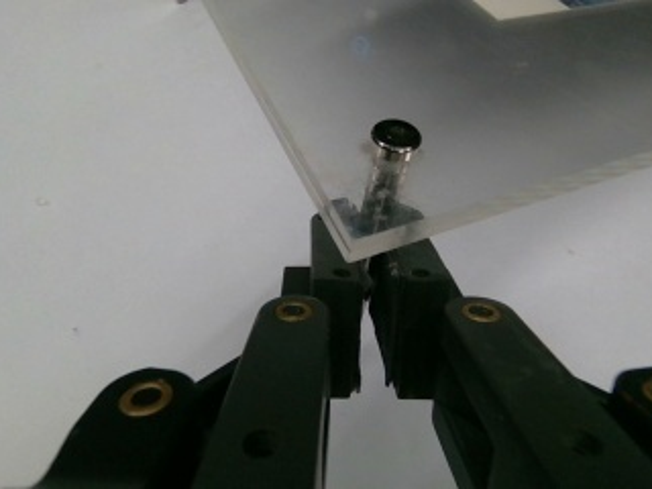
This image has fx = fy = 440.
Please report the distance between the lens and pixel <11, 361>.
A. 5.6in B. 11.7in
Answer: A.
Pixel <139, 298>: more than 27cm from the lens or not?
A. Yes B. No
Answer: B.
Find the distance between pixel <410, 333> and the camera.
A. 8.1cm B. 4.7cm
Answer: A.
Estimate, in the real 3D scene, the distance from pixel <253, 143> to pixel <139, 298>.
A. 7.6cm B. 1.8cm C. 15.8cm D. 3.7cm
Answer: A.
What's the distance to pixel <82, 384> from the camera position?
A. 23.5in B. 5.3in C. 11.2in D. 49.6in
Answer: B.
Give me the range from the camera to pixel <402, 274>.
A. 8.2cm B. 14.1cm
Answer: A.
